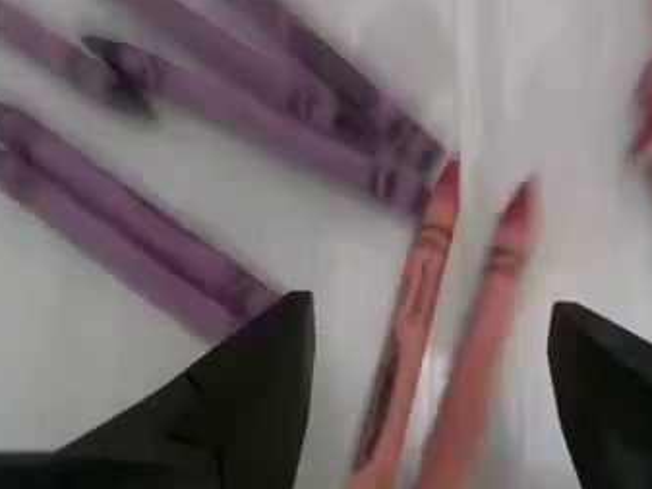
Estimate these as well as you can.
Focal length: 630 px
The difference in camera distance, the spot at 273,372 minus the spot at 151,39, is -3.1 inches.
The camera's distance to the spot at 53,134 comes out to 5.7 inches.
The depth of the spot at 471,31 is 6.4 inches.
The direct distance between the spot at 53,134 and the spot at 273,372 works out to 3.8 inches.
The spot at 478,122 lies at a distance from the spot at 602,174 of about 1.3 inches.
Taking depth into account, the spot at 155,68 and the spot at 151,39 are 0.5 inches apart.
